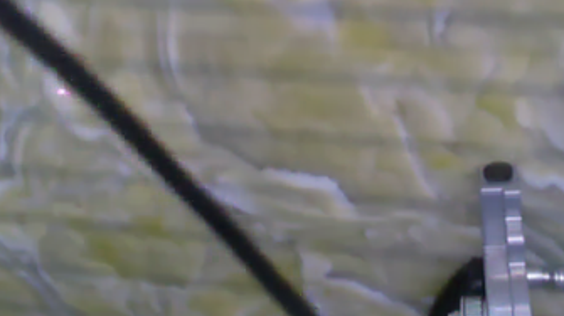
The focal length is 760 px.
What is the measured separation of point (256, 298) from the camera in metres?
0.521

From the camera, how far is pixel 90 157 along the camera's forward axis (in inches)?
19.43

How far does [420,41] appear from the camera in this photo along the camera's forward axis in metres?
0.399

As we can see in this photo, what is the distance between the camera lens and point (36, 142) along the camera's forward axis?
498mm

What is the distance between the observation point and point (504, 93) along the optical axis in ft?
1.318

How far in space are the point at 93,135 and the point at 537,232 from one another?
0.277 meters

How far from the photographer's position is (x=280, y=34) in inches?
16.45

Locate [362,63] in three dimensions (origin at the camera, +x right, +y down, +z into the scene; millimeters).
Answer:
(44, -52, 414)

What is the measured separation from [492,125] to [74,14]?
24.5cm

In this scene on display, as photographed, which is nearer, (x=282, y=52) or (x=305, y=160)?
(x=282, y=52)

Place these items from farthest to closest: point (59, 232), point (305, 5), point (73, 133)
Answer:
1. point (59, 232)
2. point (73, 133)
3. point (305, 5)

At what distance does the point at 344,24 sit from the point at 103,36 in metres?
0.142

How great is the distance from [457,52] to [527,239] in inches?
4.97

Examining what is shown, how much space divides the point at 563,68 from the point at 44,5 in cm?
29.0

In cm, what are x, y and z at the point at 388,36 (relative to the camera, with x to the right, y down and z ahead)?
(5.7, -6.5, 40.2)

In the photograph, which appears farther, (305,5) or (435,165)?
(435,165)

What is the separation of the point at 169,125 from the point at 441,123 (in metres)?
0.164

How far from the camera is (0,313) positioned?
0.589 m

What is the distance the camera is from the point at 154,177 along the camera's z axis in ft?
1.608

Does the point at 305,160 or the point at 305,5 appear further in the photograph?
the point at 305,160

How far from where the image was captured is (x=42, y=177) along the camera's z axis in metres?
0.512

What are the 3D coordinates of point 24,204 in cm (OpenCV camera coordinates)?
(-17.1, 3.1, 52.8)

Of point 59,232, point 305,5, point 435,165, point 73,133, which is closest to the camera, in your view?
point 305,5
